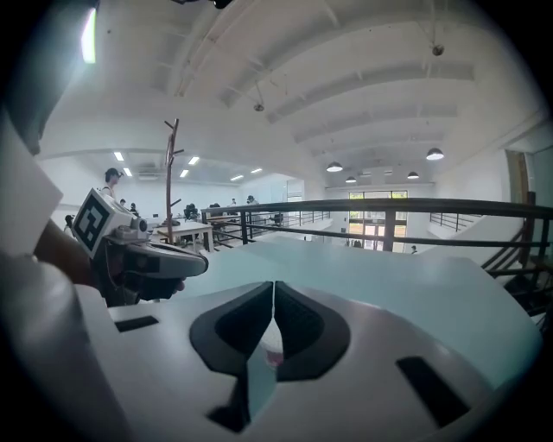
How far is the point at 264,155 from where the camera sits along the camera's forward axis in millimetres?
3898

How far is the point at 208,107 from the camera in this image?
7.622 ft

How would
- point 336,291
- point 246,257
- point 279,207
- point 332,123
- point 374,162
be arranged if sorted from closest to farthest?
1. point 336,291
2. point 246,257
3. point 279,207
4. point 332,123
5. point 374,162

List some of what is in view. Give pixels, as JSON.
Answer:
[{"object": "container", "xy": [270, 354]}]

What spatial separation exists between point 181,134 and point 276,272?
3.222 meters

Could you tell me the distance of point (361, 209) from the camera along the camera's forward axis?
29.95 inches

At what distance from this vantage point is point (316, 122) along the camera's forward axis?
141.71 inches

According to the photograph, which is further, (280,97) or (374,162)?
(374,162)

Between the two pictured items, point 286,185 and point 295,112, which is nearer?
point 295,112

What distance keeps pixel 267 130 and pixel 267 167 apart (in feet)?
3.984

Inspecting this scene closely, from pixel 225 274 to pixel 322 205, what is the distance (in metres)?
0.773

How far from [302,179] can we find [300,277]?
532.1 centimetres

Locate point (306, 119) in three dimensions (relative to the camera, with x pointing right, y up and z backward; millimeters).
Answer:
(968, 3066, -3523)

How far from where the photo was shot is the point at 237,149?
3.211 metres

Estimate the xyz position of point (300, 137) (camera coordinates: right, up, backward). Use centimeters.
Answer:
(92.9, 298.3, -446.9)

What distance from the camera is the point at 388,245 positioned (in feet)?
2.074

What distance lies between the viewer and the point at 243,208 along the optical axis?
160.5 centimetres

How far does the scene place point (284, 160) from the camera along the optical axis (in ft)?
14.844
